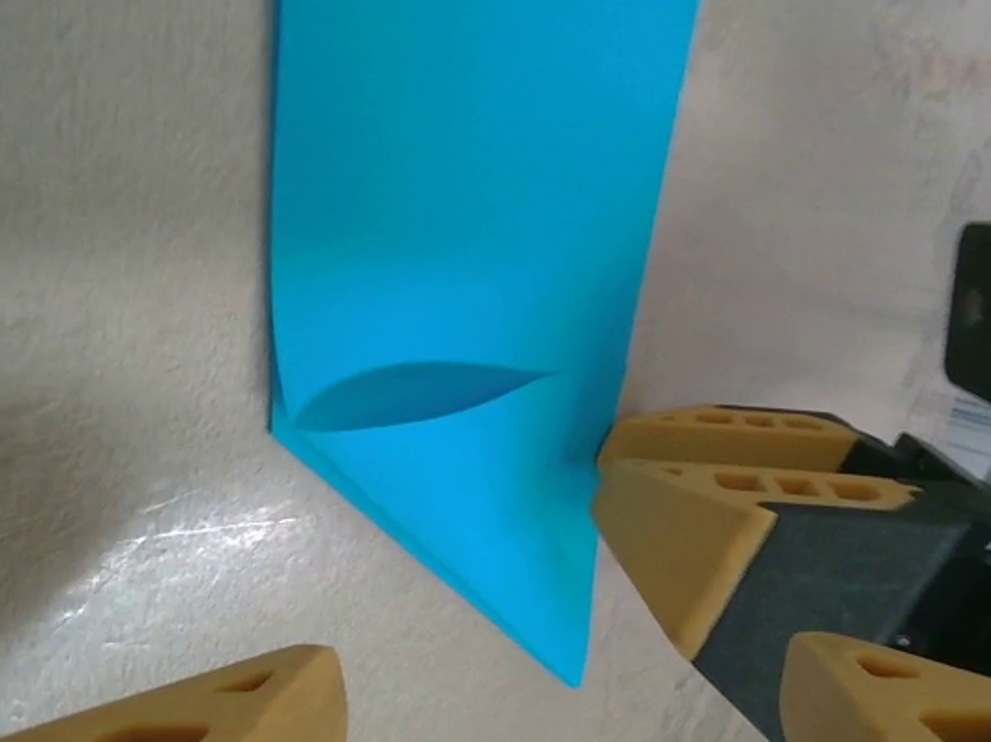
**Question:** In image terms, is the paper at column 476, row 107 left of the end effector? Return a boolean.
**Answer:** true

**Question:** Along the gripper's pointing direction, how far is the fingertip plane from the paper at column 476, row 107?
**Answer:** 6.7 cm in the pointing direction.

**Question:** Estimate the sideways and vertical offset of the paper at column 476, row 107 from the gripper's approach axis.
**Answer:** Go 1.4 cm left and 6.2 cm up.

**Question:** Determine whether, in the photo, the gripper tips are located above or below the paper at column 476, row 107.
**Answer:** In the photo, the gripper tips are below the paper at column 476, row 107.

